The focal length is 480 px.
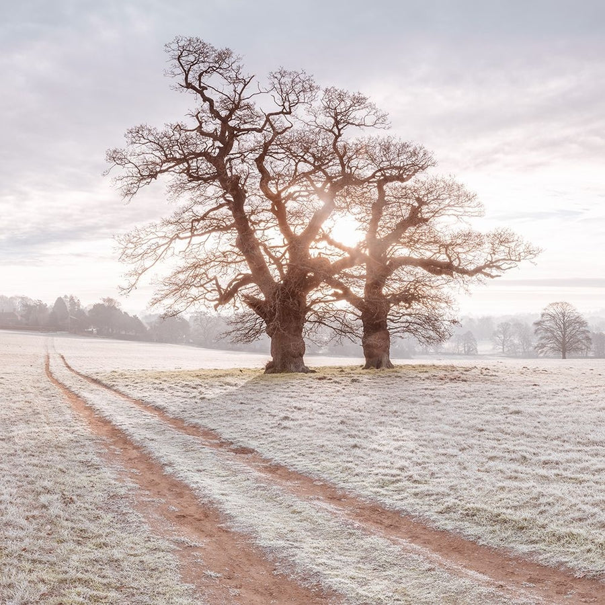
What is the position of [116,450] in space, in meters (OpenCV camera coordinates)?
(-4.71, 3.74, 12.25)

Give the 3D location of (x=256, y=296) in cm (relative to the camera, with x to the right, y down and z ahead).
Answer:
(-261, -32, 2736)

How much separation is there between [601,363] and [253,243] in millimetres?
34912

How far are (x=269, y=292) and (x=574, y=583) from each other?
20.4 meters

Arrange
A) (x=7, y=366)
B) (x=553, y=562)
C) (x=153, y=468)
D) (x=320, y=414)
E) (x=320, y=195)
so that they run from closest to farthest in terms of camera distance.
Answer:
1. (x=553, y=562)
2. (x=153, y=468)
3. (x=320, y=414)
4. (x=320, y=195)
5. (x=7, y=366)

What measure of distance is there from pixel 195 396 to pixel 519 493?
46.3 ft

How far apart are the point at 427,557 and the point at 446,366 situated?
26493 mm

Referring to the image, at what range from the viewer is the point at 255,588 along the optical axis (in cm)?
606

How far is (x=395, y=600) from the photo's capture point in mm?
5746

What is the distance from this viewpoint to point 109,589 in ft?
19.1

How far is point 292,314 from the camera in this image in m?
26.1

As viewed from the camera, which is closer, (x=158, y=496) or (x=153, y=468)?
(x=158, y=496)

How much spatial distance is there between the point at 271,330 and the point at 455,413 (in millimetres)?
12328

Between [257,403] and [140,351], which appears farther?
[140,351]

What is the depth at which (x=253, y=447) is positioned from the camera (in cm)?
1250

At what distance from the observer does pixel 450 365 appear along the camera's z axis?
33.0 meters

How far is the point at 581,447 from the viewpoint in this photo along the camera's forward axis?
1152 centimetres

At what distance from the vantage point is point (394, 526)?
789cm

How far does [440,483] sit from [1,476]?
8.74m

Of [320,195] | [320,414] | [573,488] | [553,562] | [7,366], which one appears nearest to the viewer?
[553,562]

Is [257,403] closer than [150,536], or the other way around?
[150,536]

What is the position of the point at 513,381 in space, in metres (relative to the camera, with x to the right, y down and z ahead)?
(10.11, 3.79, 23.20)

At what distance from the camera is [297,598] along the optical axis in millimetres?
5859
